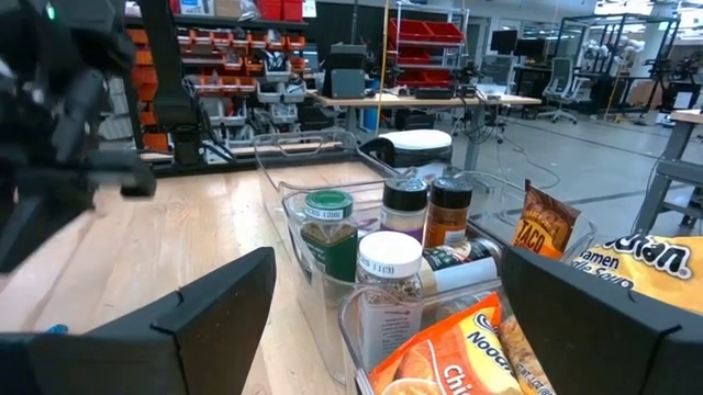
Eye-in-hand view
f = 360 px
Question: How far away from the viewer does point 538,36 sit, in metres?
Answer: Looks like 5.117 metres.

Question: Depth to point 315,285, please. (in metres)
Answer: I'd estimate 0.273 metres.

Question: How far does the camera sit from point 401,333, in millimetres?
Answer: Looks like 252 millimetres.

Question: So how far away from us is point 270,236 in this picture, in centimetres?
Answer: I'd say 48.4 centimetres.

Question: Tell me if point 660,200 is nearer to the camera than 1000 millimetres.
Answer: Nope

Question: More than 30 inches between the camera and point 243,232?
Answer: Nope

